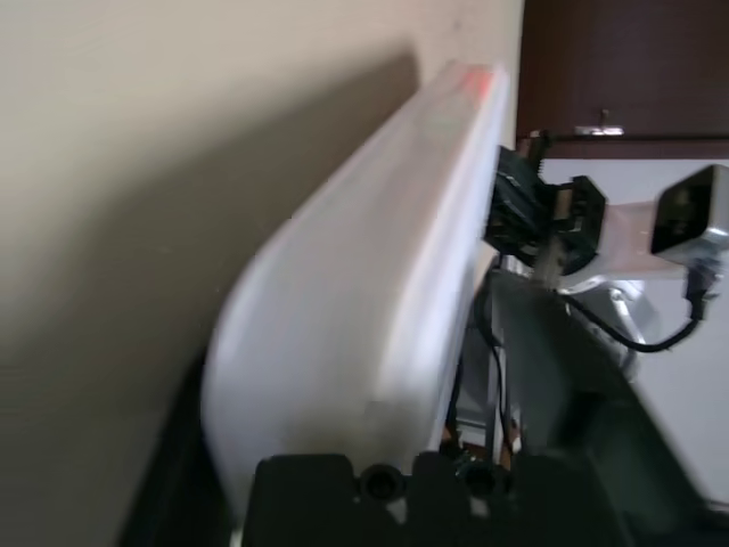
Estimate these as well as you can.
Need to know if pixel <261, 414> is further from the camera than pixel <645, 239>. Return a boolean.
false
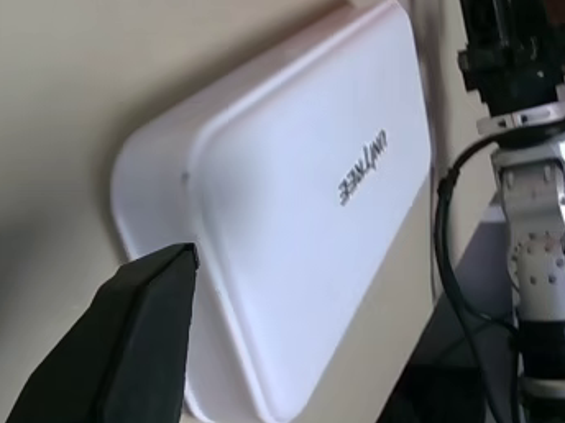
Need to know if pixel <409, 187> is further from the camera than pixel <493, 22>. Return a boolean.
false
